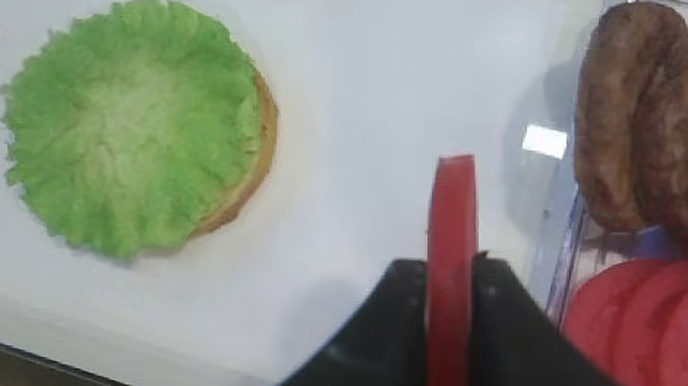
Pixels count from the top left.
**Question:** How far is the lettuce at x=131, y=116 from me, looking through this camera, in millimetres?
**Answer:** The depth is 323 mm.

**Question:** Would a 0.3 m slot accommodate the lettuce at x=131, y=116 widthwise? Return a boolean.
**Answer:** True

